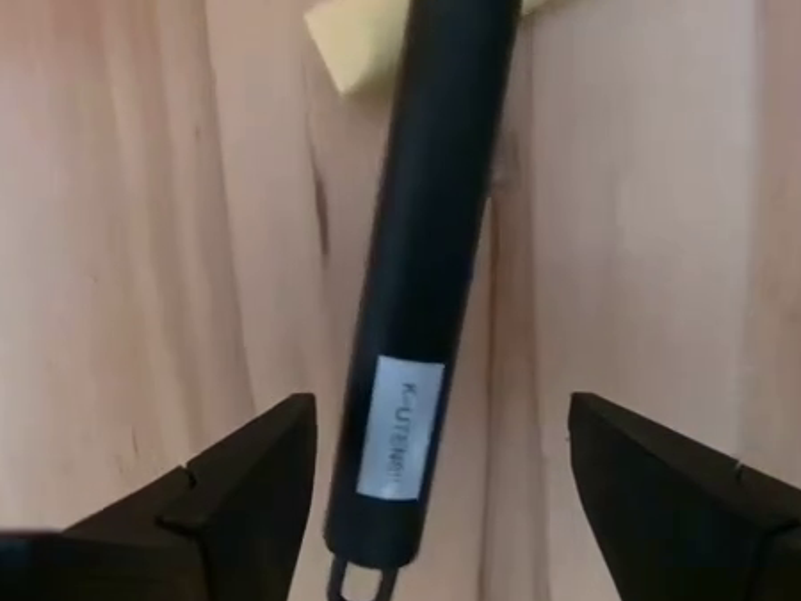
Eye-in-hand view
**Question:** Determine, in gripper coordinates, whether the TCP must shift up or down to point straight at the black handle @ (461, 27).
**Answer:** up

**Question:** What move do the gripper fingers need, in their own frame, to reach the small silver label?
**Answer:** 0.8 cm left, then 0.9 cm up, then 0.3 cm back

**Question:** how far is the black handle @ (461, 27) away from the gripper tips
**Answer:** 7.1 cm

